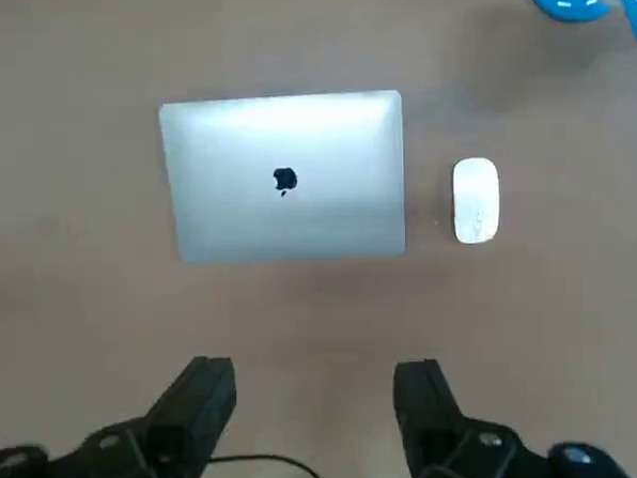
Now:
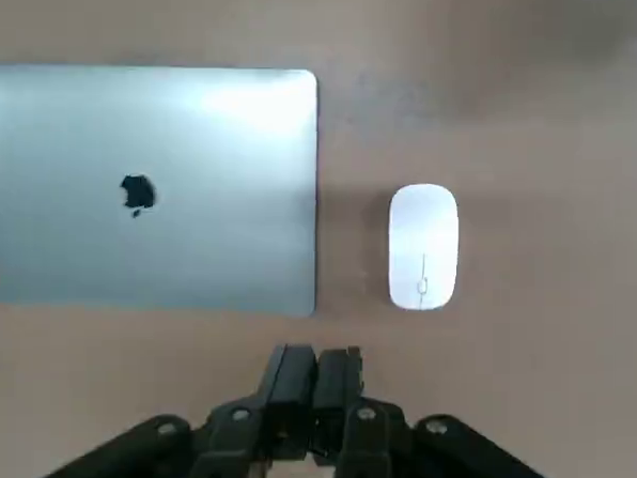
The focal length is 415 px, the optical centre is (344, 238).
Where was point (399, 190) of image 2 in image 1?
[458, 163]
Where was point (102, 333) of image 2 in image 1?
[257, 281]
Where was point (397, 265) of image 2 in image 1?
[460, 213]
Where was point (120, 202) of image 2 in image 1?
[272, 186]
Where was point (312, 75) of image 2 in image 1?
[398, 93]
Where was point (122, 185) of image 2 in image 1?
[273, 175]
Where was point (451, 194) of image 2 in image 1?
[491, 163]
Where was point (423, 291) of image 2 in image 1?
[478, 230]
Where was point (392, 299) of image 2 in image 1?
[457, 237]
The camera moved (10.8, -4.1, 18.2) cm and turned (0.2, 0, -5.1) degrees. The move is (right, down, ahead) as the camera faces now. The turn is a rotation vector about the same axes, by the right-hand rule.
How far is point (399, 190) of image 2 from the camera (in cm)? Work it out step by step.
Same point in image 1: (458, 163)
Lens distortion: small
Without the rotation = (458, 163) rotated by (-0.2, 0, 5.1) degrees = (464, 175)
Parallax in x = 464 - 399 = 65 px
Pixels from centre = 464 - 344 = 120 px
Depth = (focal length * move right - pixels from centre * move ahead) / parallax = (415 * 10.8 - 120 * 18.2) / 65 = (4482 - 2184) / 65 = 2298 / 65 = 35.4 cm
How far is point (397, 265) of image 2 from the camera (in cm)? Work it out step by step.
Same point in image 1: (460, 213)
Lens distortion: small
Without the rotation = (460, 213) rotated by (-0.2, 0, 5.1) degrees = (462, 225)
Parallax in x = 462 - 397 = 65 px
Pixels from centre = 462 - 344 = 118 px
Depth = (focal length * move right - pixels from centre * move ahead) / parallax = (415 * 10.8 - 118 * 18.2) / 65 = (4482 - 2147.6) / 65 = 2334.4 / 65 = 35.9 cm
